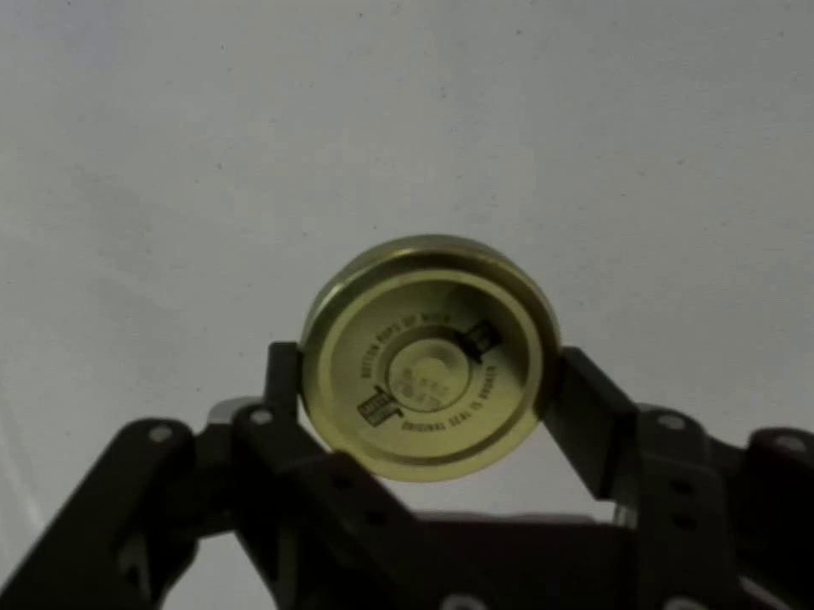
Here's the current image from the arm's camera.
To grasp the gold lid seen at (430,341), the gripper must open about 0.062 m.
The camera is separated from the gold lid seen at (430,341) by 0.149 m.
